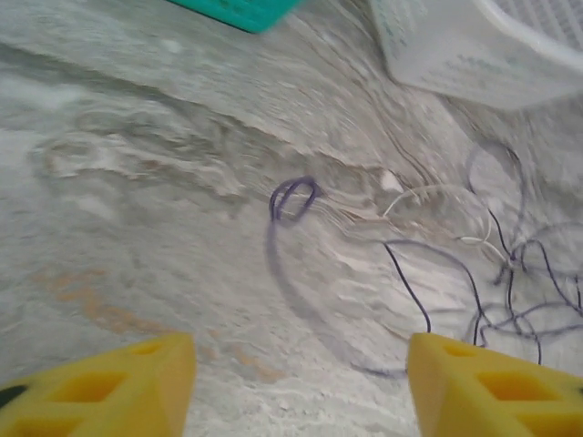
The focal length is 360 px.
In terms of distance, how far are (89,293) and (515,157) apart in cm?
41.7

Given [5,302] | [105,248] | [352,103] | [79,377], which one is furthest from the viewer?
[352,103]

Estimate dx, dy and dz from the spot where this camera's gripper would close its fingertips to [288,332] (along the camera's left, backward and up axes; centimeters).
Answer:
(0.6, -10.2, -2.7)

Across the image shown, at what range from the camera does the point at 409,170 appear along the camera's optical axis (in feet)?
0.958

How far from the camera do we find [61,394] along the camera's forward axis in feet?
0.210

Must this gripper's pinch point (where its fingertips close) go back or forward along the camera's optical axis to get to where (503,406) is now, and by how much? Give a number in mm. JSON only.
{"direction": "back", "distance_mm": 34}

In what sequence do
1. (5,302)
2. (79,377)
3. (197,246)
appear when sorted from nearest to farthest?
(79,377) < (5,302) < (197,246)

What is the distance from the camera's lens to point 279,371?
7.31 inches

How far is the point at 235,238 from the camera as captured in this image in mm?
199

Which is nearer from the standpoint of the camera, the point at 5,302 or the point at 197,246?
the point at 5,302

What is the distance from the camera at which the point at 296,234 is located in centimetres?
21.9

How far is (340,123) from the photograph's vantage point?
10.66 inches

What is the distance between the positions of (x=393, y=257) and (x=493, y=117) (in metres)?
0.250

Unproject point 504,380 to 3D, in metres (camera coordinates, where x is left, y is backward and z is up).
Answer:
(-0.042, -0.071, -0.032)

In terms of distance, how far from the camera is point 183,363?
0.087 metres

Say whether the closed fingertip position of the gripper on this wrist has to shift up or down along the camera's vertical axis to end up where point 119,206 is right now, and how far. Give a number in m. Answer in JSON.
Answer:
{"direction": "up", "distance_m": 0.041}

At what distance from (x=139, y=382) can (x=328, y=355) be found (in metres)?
0.151

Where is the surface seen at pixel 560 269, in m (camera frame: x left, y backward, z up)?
(-0.267, -0.356, -0.050)

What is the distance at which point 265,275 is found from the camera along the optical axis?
0.200 m

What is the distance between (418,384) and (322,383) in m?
0.120

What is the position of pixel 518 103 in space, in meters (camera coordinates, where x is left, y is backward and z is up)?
(-0.234, -0.371, 0.122)

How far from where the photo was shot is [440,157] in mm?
320

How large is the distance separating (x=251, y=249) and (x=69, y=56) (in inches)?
5.55

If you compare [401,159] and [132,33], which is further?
[401,159]

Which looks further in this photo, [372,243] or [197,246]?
[372,243]

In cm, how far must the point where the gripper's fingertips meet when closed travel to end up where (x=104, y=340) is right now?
10.5
